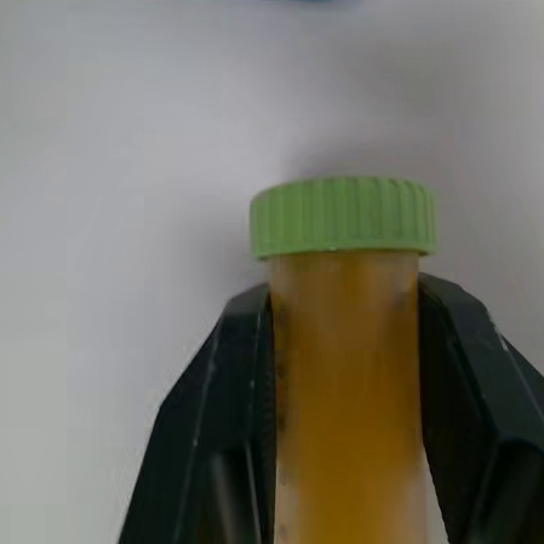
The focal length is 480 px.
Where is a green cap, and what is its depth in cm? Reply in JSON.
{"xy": [343, 216], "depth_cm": 7.6}
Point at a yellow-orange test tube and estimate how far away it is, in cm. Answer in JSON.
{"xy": [345, 362], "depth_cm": 7.7}
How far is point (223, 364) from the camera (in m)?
0.068
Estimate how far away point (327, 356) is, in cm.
7.8
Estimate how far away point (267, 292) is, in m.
0.086
